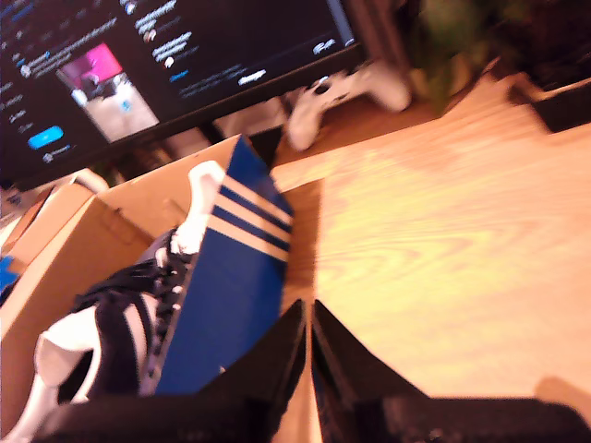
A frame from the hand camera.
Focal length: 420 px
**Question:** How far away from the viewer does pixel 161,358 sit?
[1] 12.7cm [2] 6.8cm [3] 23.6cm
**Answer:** [3] 23.6cm

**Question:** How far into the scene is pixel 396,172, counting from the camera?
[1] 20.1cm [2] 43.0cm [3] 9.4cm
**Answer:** [2] 43.0cm

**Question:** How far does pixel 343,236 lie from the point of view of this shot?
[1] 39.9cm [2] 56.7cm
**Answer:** [1] 39.9cm

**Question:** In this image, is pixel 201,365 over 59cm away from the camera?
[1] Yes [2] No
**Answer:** [2] No

